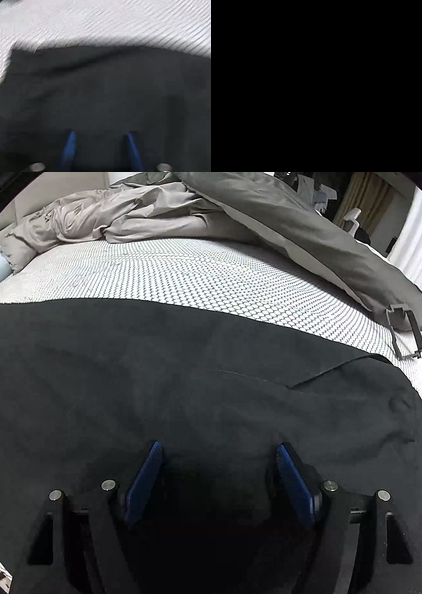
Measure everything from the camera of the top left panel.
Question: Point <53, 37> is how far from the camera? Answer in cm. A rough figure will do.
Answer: Its depth is about 24 cm.

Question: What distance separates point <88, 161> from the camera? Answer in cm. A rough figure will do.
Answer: 12 cm, roughly.

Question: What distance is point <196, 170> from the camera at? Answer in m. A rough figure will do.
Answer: 0.12 m, roughly.

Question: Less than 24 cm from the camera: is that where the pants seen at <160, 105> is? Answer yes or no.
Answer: yes

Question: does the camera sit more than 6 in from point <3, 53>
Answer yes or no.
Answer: yes

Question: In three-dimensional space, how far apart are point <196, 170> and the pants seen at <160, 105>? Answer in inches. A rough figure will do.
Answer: They're about 3 in apart.

